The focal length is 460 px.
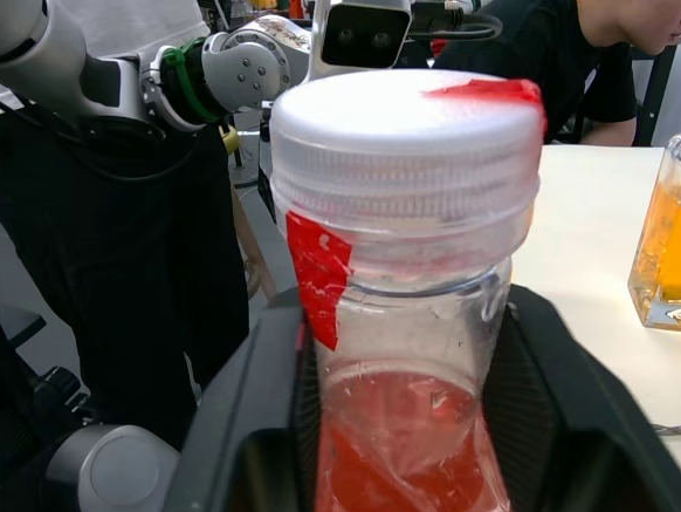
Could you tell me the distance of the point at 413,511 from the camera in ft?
0.277

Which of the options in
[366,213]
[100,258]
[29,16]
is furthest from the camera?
[100,258]

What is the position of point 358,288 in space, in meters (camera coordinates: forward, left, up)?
(0.063, -0.003, -0.004)

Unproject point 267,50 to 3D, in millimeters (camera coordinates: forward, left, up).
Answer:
(316, 50, 141)

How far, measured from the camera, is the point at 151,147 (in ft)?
1.203

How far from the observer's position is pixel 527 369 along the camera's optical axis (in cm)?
6.4

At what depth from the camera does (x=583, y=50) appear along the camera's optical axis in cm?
90.1

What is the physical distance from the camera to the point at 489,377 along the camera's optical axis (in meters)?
0.077

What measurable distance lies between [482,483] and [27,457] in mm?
429

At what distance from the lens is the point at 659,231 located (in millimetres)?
285

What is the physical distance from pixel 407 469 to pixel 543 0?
3.324 feet

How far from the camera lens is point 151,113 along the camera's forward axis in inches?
14.00

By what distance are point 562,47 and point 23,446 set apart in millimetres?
1033

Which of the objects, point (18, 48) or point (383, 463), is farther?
point (18, 48)

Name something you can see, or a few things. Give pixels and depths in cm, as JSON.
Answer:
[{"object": "person", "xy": [585, 52], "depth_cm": 90.5}]

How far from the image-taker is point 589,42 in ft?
2.930

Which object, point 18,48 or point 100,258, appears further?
point 100,258
